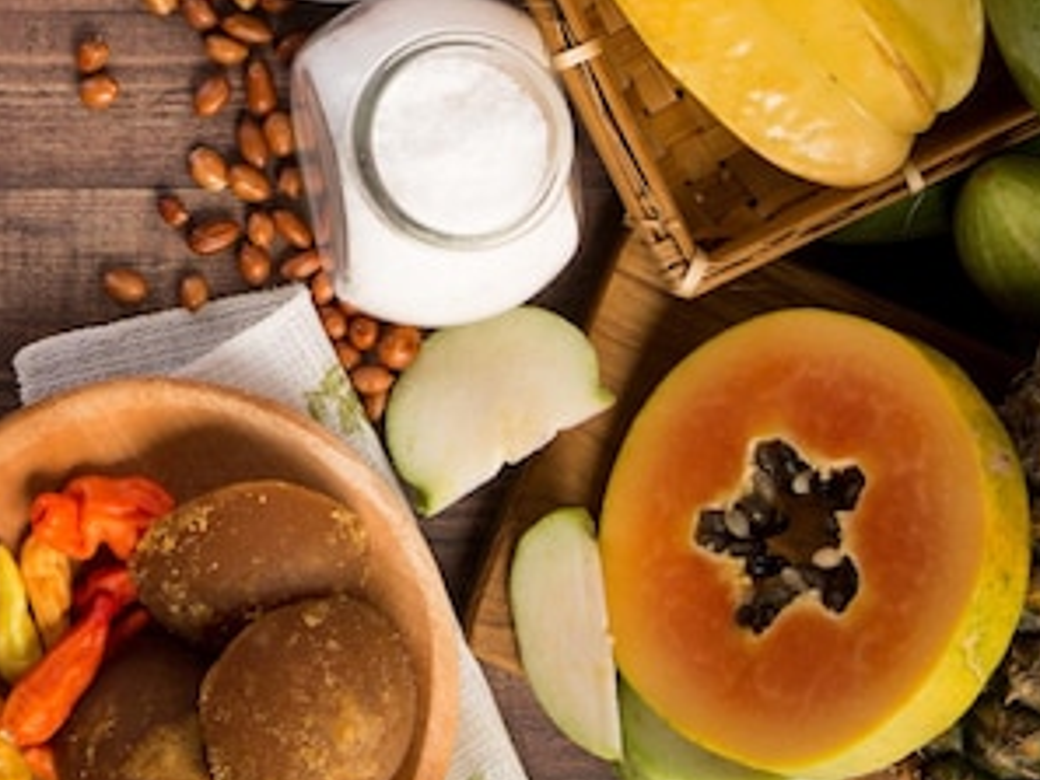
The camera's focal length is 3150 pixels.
Edge to edge, how wide is the papaya half with seeds located at (x=814, y=543) in millimetres? Leave out the unit. 115
Determine the distance from the papaya half with seeds located at (x=814, y=543) to the glass jar located at (x=435, y=155). (Unit: millimetres) Leave out the unit. 147
Find the depth of the glass jar. (Unit: millimetres) Leave out the unit. 859
Give me the range from the camera to the papaya half with seeds located at (x=814, y=543). (Unit: millimetres) Leave out the unit. 857
